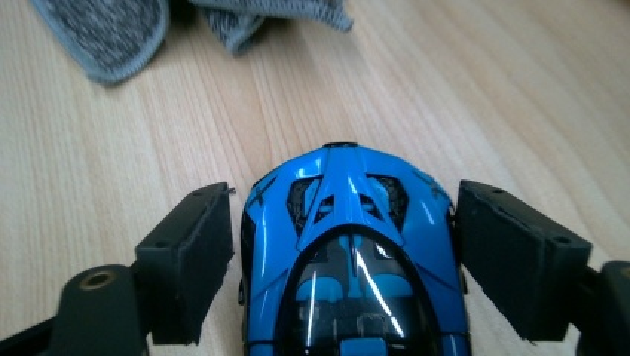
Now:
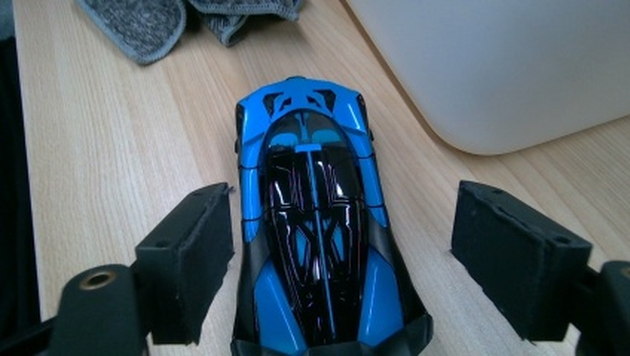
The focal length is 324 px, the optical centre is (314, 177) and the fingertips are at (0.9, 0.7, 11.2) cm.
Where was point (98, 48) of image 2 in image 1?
[44, 48]
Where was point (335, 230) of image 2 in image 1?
out of view
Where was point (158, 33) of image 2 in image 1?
[129, 32]
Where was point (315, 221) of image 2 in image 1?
out of view
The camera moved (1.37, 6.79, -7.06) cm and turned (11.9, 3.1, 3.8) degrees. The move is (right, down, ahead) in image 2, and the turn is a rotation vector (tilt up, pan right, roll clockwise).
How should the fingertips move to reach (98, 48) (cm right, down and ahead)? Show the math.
Same point in image 1: (44, 48)
Lens distortion: small
Corrected for the turn = (44, 48) rotated by (-11.9, -3.1, -3.8) degrees = (23, 135)
Disparity in y = 135 - 48 = 87 px
Pixels from centre = 135 - 177 = -42 px
Depth = (focal length * move down - pixels from centre * move ahead) / disparity = (324 * 6.79 - (-42) * (-7.06)) / 87 = (2199.96 - 296.52) / 87 = 1903.44 / 87 = 21.9 cm
Right of the camera ≈ -14.8 cm
Down from the camera ≈ -8.8 cm
Offset = (right, down, depth) - fingertips = (-14.8, -8.8, 21.9) - (0.9, 0.7, 11.2) = (-15.7, -9.5, 10.7) cm
Would closing now pinch that exact spot? no
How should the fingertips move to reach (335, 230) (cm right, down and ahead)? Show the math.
Same point in image 1: out of view, so can't triangulate
Estimated depth ≈ 12.7 cm
Right of the camera = (x - centre x) * depth / focal length = (335 - 314) * 12.7 / 324 = 0.8 cm
Down from the camera = (y - centre y) * depth / focal length = (230 - 177) * 12.7 / 324 = 2.1 cm
Offset = (right, down, depth) - fingertips = (0.8, 2.1, 12.7) - (0.9, 0.7, 11.2) = (-0.1, 1.4, 1.5) cm
Would closing now pinch that exact spot? no
